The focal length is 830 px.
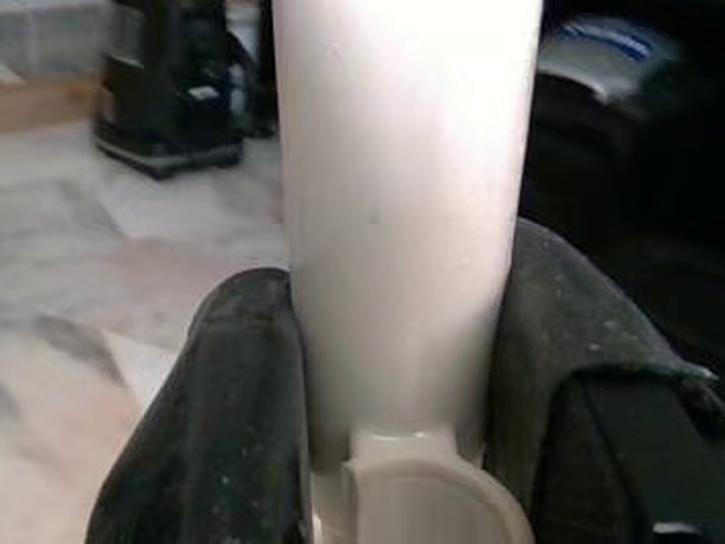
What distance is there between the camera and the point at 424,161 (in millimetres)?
71

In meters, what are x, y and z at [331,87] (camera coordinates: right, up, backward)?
(-0.003, 0.015, -0.070)

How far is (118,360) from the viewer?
123.8 centimetres

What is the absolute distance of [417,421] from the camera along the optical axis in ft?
0.259

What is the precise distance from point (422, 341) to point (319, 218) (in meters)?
0.015

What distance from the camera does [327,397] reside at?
0.265 feet

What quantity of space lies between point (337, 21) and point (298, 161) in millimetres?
14

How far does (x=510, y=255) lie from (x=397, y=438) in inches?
0.81

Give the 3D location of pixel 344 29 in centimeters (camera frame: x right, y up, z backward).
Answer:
(-0.2, 1.9, -6.8)

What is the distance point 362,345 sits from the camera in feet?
0.253

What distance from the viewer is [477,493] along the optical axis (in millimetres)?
72

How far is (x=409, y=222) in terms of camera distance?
7.2 centimetres

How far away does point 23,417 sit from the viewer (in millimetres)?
1105

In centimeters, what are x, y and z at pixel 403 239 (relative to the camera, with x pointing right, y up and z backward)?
(0.3, 0.3, -7.3)

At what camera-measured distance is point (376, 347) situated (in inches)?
3.02
